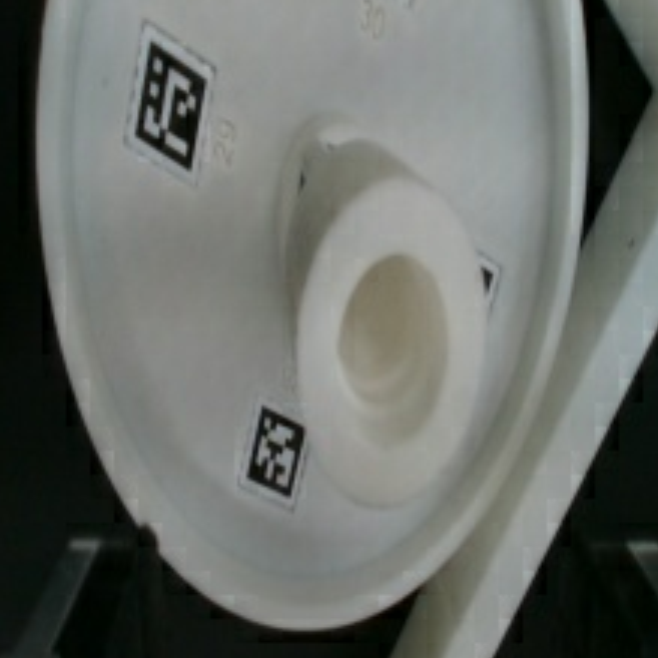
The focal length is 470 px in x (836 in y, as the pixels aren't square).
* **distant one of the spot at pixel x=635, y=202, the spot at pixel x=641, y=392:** The spot at pixel x=641, y=392
